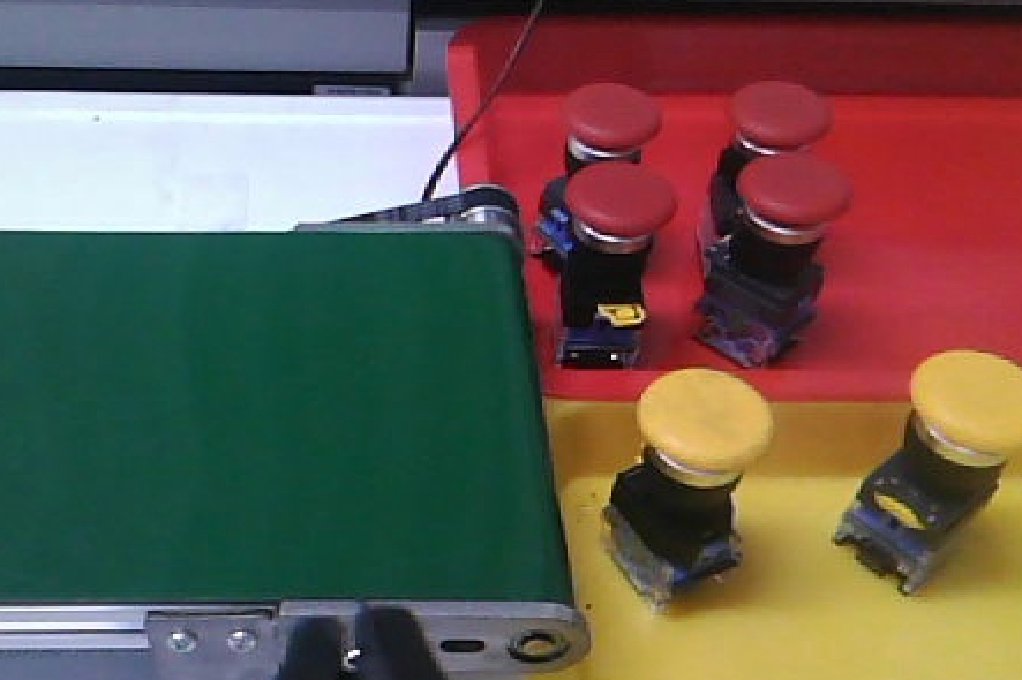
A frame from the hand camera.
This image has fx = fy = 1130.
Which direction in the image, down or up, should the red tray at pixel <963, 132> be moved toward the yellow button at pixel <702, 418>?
down
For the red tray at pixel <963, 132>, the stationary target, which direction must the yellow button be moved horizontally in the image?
right
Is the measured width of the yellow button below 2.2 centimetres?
No
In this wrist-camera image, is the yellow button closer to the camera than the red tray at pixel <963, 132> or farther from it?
closer
